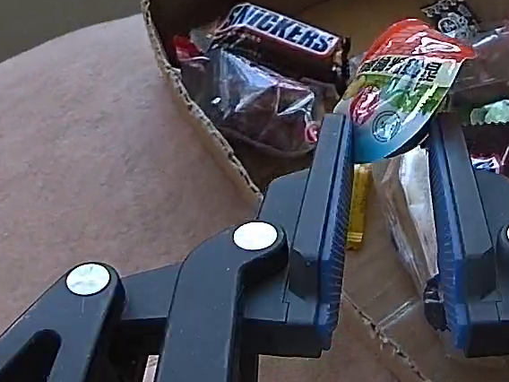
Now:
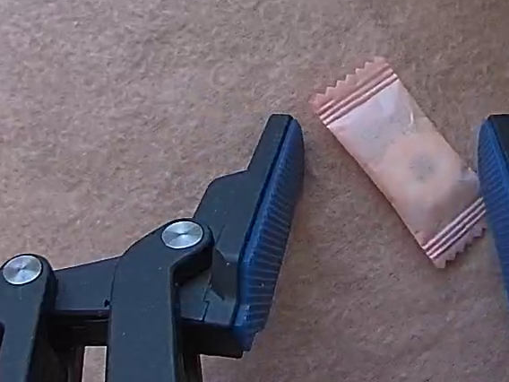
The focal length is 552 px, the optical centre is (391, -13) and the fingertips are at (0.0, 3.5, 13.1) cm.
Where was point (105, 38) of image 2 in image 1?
[17, 294]
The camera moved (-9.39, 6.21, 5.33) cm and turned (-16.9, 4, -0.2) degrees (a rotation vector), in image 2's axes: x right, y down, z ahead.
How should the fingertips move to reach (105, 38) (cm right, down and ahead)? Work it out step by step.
Match in image 1: (17, 294)
Lens distortion: too large to triangulate
Depth by eye ~ 12.8 cm
Right of the camera ~ -7.4 cm
Down from the camera ~ 1.3 cm
Offset = (right, down, depth) - fingertips = (-7.4, 1.3, 12.8) - (0.0, 3.5, 13.1) = (-7.4, -2.2, -0.3) cm
Between the fingers? no
